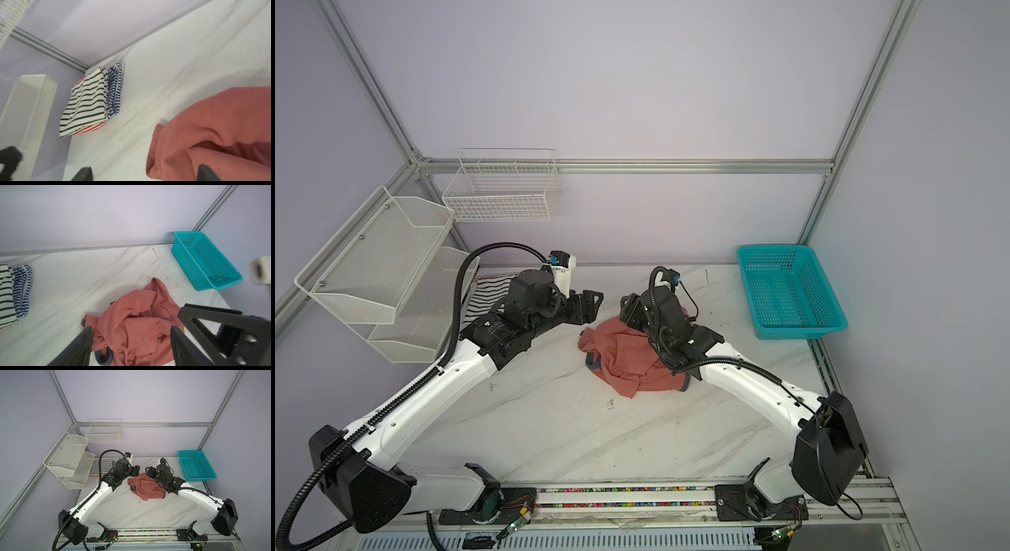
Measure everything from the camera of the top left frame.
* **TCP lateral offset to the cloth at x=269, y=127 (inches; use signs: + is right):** 7.0
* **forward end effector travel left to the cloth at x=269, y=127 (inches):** 4.6
